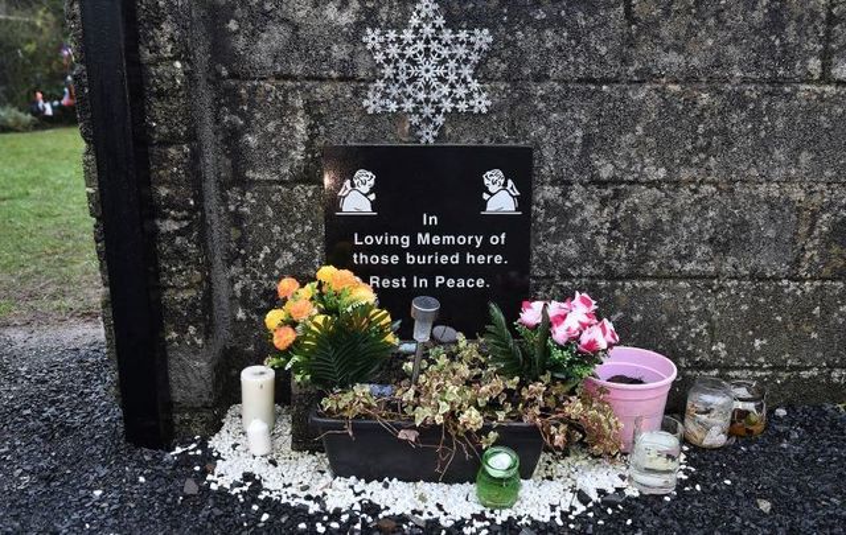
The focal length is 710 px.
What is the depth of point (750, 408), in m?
2.984
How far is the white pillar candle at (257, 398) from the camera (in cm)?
289.5
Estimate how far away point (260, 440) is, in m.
2.791
